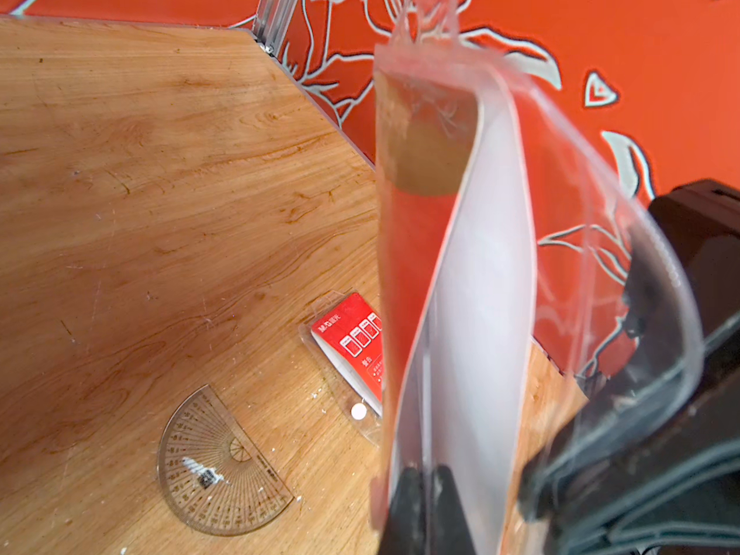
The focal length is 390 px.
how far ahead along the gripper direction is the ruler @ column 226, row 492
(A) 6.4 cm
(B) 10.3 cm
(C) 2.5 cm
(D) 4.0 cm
B
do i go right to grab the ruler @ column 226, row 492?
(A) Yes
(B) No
B
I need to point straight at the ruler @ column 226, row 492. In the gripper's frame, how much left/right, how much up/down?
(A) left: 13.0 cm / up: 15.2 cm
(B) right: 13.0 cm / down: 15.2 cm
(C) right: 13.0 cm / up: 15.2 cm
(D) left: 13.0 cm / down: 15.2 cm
D
